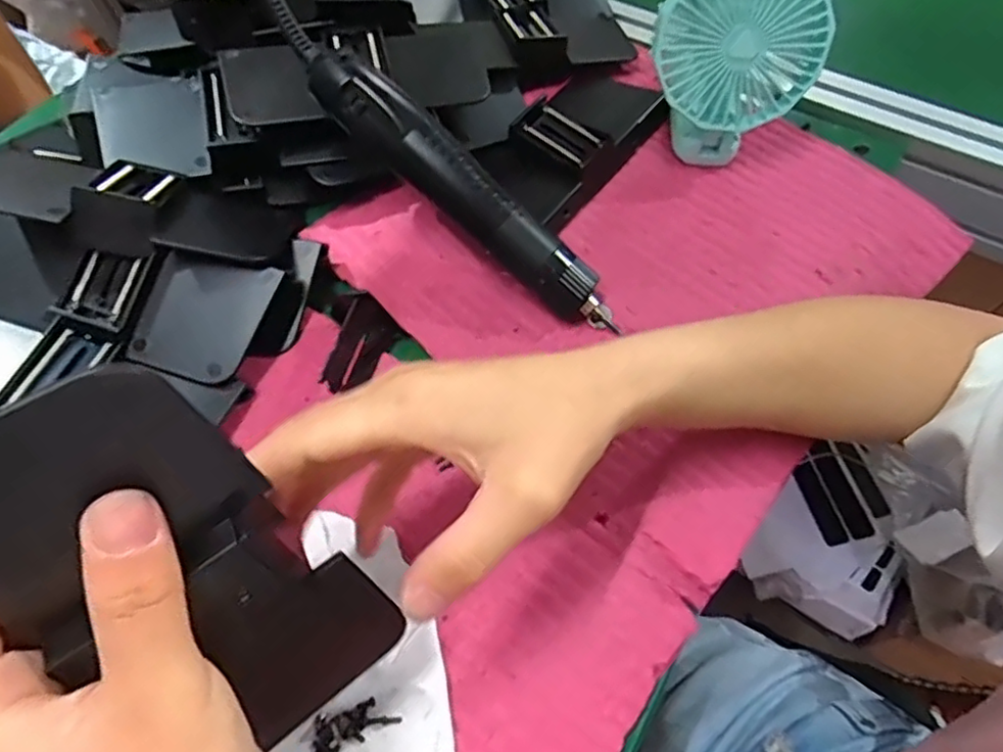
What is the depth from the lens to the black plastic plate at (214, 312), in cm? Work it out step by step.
Opposite edges: (126, 356), (284, 272)
Actual size across the line of sight ≈ 9.7 cm
Size in the image = √((284 − 126)² + (356 − 272)²) = 179 px
Focal length ≈ 660 px
Depth = focal length × actual size / size in the image = 660 × 9.7 / 179 = 35.8 cm
